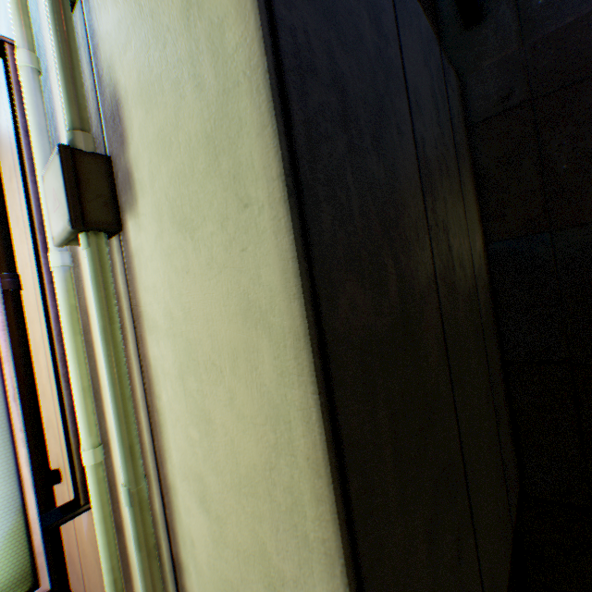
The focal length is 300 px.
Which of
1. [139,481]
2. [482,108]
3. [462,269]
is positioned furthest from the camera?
[482,108]

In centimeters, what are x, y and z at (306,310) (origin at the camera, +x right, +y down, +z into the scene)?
(2, 3, 62)

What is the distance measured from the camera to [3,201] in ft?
7.32

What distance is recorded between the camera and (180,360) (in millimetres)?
986

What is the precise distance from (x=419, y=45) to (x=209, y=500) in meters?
2.34

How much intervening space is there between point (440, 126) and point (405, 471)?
188 cm

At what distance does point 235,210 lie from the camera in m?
0.73

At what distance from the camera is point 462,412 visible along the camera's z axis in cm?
144

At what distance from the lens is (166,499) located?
3.88 ft

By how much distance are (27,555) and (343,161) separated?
7.94ft

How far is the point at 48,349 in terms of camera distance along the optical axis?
233 cm

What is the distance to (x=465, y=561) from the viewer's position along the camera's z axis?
1230 mm

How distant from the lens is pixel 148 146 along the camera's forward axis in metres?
0.97

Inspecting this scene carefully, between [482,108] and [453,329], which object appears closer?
[453,329]

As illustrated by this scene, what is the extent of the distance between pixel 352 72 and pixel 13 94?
7.50 feet

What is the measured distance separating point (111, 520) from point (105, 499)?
12cm

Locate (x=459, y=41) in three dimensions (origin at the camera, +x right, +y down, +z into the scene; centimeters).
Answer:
(139, -216, 251)

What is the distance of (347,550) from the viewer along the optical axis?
2.09ft

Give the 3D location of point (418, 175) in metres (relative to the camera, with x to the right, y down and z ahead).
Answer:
(0.55, -0.54, 1.33)

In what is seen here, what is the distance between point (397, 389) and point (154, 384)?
35.1 inches

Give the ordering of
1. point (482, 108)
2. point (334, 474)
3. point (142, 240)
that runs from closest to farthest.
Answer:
point (334, 474)
point (142, 240)
point (482, 108)

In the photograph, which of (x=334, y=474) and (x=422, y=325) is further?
(x=422, y=325)

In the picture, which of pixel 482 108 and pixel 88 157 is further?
pixel 482 108
